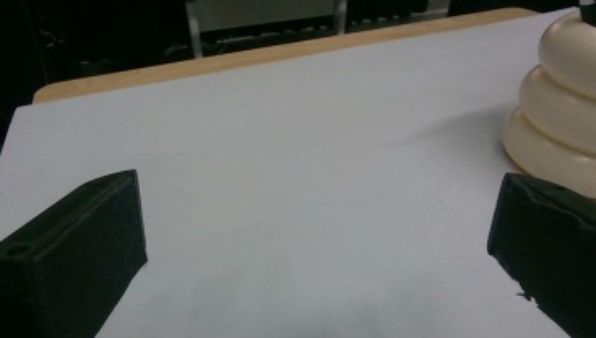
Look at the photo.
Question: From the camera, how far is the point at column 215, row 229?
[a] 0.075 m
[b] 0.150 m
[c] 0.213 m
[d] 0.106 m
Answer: c

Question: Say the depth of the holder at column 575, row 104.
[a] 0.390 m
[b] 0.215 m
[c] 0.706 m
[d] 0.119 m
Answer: b

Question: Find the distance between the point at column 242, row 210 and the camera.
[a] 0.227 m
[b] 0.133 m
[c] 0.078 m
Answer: a

